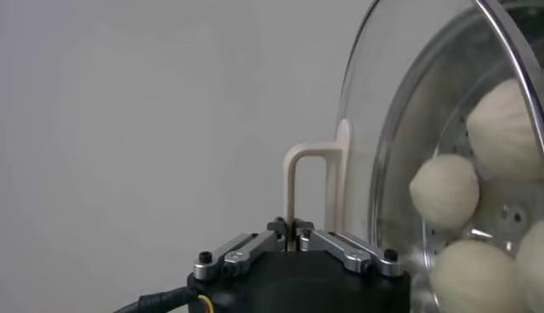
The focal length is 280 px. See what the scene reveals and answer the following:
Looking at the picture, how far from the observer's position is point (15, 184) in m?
0.593

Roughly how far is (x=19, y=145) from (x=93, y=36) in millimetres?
279

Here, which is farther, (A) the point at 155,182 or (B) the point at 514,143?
(A) the point at 155,182

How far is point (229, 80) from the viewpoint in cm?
53.5

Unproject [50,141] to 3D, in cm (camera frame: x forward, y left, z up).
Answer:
(57.8, 46.1, 4.1)

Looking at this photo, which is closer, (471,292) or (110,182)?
(471,292)

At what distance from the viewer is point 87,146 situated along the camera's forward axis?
1.875 ft

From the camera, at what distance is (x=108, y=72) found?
0.551 m

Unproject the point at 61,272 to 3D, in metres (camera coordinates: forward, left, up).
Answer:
(0.607, 0.460, -0.243)

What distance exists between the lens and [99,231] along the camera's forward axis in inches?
23.30

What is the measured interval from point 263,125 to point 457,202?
1.153 ft

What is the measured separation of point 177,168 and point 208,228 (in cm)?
13.8

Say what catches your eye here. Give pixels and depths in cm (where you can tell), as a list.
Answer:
- baozi (444, 189): 27.9 cm
- round glass lid (399, 102)

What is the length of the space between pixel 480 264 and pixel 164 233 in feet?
1.764

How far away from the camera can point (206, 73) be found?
53.7 cm

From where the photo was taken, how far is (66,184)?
0.584 metres

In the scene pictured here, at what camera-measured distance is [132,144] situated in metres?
0.565
